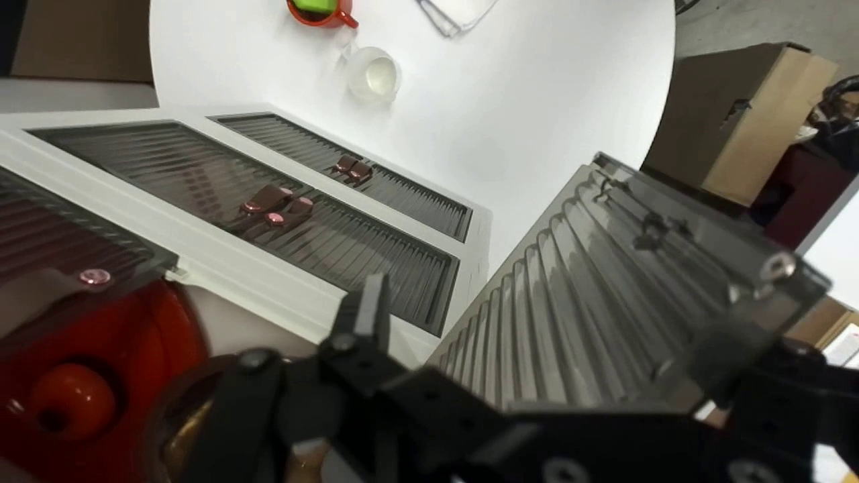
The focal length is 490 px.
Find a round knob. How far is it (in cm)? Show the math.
Location: (74, 402)
Edge pixels: (41, 375), (102, 428)
Span in pixels = √((102 − 41)² + (428 − 375)²) = 81 px
Actual span ≈ 6.5 cm
Distance from the camera = focal length × actual span ÷ span in pixels = 490 × 6.5 ÷ 81 = 39.3 cm
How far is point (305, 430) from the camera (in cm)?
11.2
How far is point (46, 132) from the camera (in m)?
0.431
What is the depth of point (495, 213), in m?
0.919
